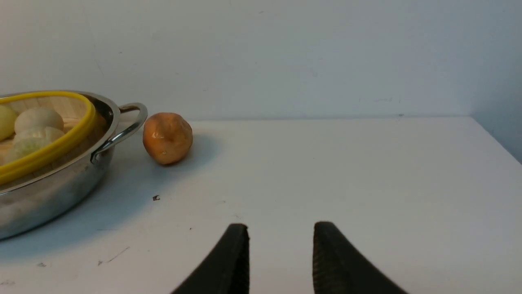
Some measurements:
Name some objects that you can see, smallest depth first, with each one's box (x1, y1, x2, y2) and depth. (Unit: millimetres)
- metal bowl: [0, 91, 147, 239], 357 mm
- pale round vegetable: [4, 138, 51, 164], 402 mm
- pale round vegetable: [13, 127, 64, 144], 427 mm
- pale round vegetable: [14, 107, 64, 134], 438 mm
- orange-brown round vegetable: [143, 113, 193, 165], 459 mm
- pale round vegetable: [0, 105, 18, 141], 482 mm
- yellow-rimmed basket: [0, 91, 97, 185], 496 mm

